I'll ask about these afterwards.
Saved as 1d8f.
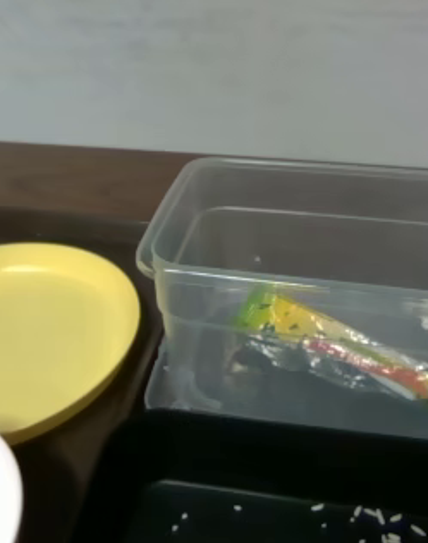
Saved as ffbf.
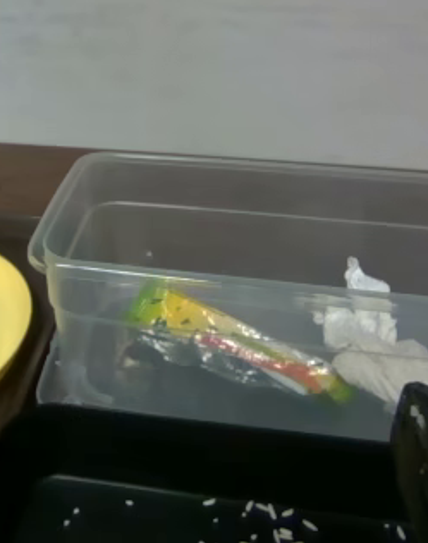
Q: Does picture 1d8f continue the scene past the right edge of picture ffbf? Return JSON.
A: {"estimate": "no"}
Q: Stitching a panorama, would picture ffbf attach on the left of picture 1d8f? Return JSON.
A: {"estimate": "no"}
